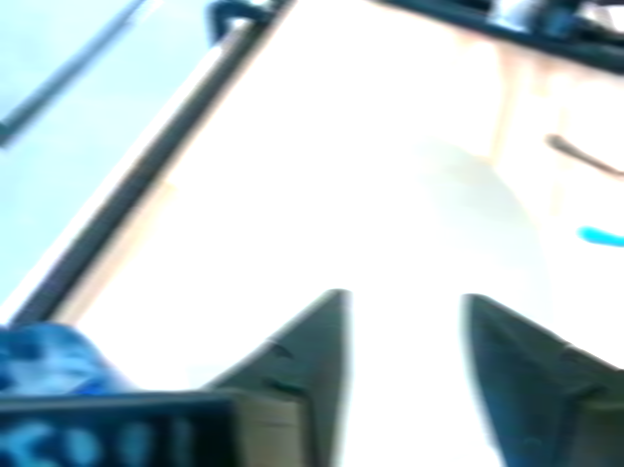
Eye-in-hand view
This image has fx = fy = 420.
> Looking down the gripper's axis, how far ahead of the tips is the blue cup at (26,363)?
About 17.1 cm.
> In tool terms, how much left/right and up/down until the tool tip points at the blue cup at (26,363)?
Left 27.9 cm, down 14.7 cm.
